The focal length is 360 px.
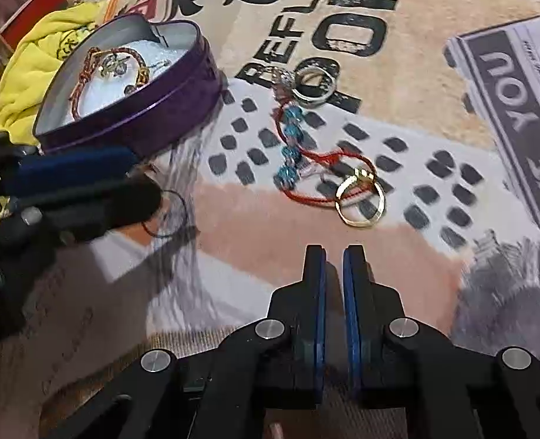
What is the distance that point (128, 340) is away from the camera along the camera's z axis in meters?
0.14

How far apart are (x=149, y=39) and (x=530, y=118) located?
216mm

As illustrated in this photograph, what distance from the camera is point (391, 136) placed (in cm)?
14.9

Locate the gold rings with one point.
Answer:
(360,200)

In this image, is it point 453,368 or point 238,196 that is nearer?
point 453,368

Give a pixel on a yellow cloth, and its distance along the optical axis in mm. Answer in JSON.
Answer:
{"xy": [40, 44], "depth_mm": 443}

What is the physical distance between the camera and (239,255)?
143mm

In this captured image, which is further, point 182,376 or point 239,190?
point 239,190

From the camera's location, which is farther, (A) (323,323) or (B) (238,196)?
(B) (238,196)

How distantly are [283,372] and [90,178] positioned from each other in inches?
4.29

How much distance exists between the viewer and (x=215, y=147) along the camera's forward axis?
0.17m

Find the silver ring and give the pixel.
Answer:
(314, 86)

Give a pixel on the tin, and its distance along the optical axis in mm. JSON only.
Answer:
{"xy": [145, 109], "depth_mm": 152}

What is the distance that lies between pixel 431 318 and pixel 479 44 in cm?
13.4

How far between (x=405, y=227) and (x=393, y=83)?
73mm

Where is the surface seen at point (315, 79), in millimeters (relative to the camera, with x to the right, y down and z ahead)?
(22, -69, 170)

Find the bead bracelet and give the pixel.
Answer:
(292, 144)

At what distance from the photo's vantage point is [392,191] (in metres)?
0.14

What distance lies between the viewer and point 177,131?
17.0cm

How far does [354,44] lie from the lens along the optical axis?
16.9 cm

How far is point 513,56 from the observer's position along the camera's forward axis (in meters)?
0.14

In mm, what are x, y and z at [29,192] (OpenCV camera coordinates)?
(-98, -7, 122)
